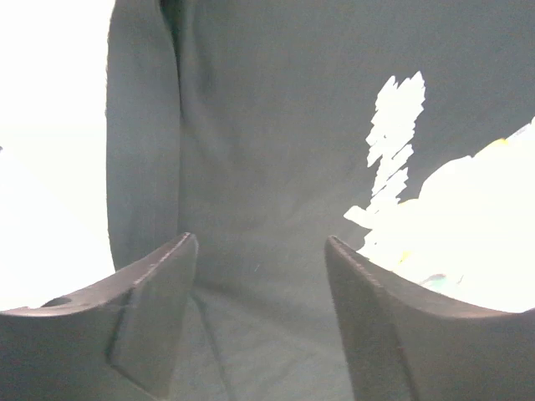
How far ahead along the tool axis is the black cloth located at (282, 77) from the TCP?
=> Approximately 4.1 inches
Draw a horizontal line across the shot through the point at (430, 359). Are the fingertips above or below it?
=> Above
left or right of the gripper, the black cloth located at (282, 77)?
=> Right
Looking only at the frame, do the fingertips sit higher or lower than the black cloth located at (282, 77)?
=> Lower
